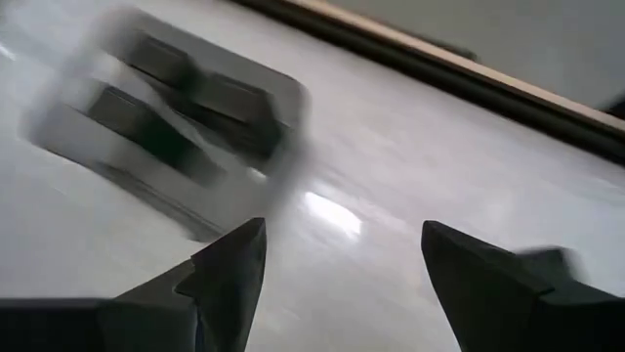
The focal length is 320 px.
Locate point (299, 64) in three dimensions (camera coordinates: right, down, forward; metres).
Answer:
(-0.021, -0.132, 0.368)

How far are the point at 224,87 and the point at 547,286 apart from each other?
25.0 cm

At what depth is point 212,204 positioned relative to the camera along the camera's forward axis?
0.322 metres

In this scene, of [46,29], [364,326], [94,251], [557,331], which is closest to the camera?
[557,331]

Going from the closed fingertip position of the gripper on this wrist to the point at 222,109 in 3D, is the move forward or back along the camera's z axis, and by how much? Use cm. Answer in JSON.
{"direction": "forward", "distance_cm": 14.2}

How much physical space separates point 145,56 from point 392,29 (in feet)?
0.854

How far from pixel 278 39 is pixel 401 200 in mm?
244

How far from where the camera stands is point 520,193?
28.7 cm

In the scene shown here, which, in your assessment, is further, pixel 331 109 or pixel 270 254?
pixel 331 109

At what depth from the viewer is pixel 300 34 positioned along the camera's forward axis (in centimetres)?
38.3

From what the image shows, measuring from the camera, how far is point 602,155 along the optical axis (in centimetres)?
28.8

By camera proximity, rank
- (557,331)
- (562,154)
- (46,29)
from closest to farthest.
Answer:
1. (557,331)
2. (562,154)
3. (46,29)

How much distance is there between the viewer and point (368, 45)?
0.352 metres

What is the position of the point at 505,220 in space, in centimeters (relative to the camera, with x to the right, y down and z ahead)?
(16.8, 3.9, 28.0)

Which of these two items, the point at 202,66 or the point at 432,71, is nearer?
the point at 202,66

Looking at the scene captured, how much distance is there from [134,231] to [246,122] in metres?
0.181

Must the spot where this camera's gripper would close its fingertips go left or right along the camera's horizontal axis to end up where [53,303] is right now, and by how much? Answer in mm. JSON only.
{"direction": "left", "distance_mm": 39}

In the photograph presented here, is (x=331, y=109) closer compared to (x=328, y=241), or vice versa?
(x=328, y=241)

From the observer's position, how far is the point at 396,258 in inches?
11.09

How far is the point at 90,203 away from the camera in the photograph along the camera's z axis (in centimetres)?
34.1

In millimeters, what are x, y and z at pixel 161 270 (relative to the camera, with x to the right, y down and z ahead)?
(-151, 90, 305)

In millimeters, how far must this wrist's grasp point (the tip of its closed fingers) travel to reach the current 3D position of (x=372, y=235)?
190

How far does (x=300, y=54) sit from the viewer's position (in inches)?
14.68

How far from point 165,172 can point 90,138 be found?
0.259 feet

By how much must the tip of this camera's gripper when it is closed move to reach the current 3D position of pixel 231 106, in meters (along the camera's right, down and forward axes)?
(-0.078, -0.075, 0.142)

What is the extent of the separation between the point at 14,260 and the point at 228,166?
24.4cm

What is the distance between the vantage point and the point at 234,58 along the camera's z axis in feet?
0.929
